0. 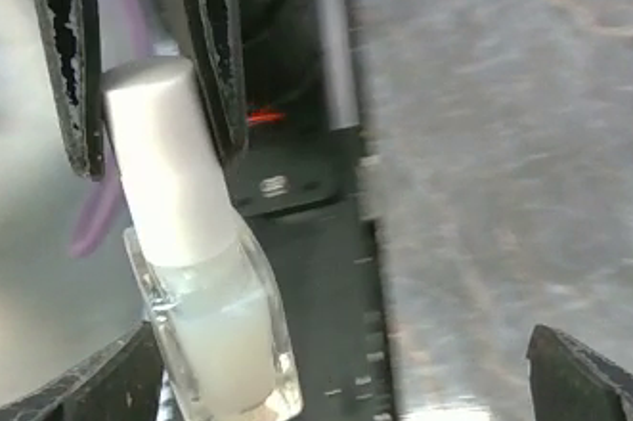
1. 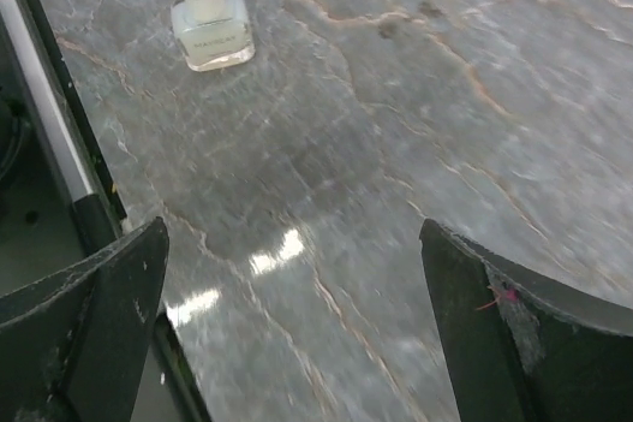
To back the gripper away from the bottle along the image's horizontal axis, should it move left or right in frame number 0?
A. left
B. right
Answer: B.
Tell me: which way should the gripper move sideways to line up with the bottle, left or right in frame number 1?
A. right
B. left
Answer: B.
